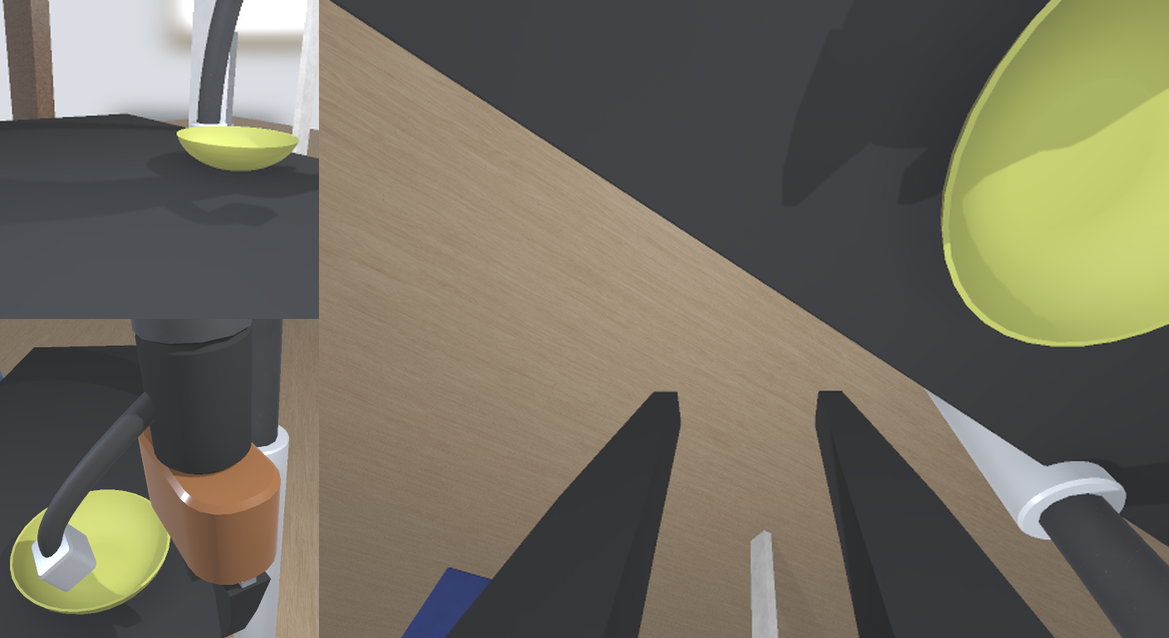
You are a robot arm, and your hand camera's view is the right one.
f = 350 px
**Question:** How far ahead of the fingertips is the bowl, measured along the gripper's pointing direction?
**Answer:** 4.5 inches.

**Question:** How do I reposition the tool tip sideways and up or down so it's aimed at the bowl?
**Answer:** Right by 7.0 inches and up by 2.4 inches.

